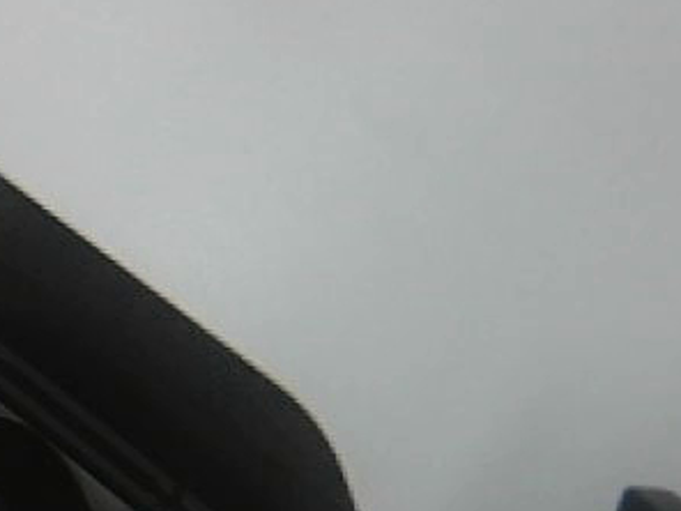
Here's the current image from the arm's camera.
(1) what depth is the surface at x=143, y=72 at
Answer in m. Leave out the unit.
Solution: 0.305
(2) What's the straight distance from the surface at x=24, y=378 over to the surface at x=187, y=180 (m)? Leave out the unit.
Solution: 0.526
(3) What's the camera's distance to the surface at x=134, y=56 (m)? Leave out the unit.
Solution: 0.305
